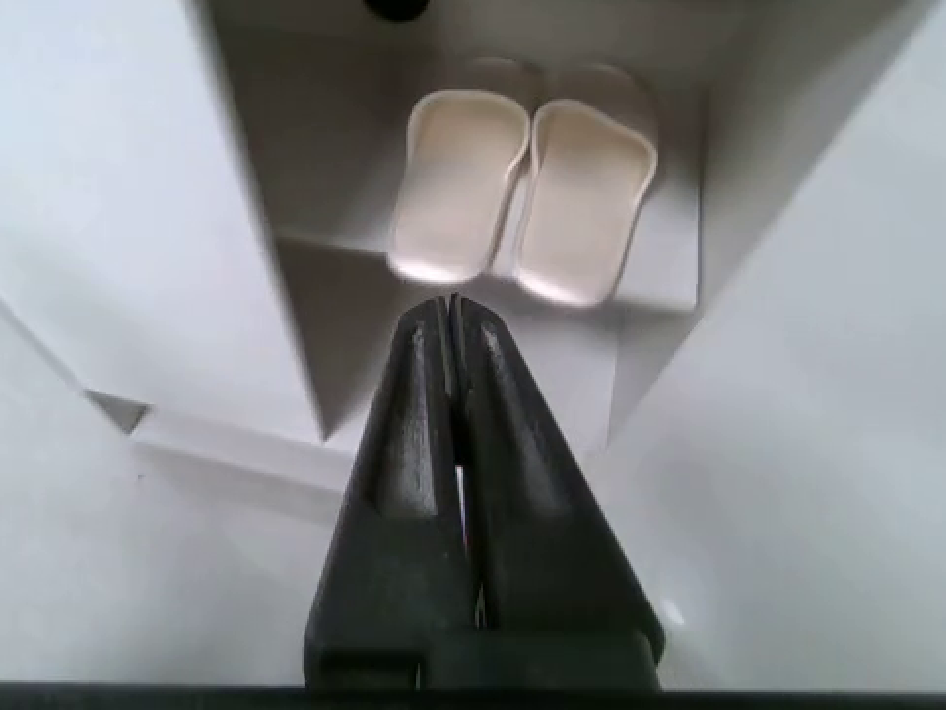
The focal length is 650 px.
For a two-finger grasp, how wide is the white slipper @ (596, 154) (m)?

My estimate is 0.086 m.

